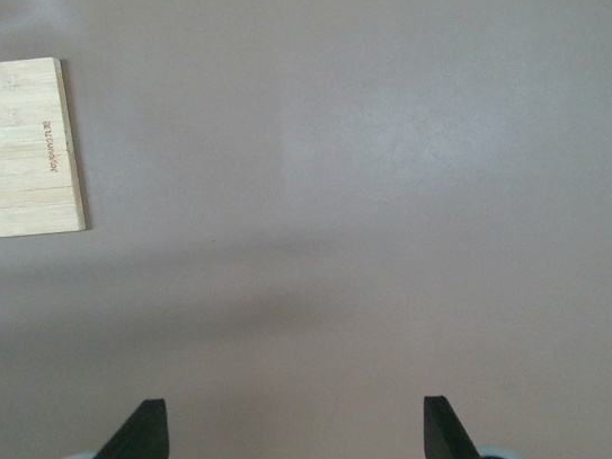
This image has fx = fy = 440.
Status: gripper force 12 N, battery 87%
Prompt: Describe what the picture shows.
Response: A pale wooden board with small lettering sits at the left edge of a plain grey-brown surface, with two dark gripper fingers at the bottom.

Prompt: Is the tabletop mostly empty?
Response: Yes, mostly empty.

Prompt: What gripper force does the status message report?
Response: 12 N

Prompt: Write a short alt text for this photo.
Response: Light wooden board on a bare grey-brown surface

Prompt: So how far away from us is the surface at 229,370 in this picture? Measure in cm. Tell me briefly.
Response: Approximately 65.1 cm.

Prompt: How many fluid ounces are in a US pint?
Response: There are 16 US fluid ounces in a US pint.

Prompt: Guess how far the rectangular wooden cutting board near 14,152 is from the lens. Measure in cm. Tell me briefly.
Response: 62.7 cm.

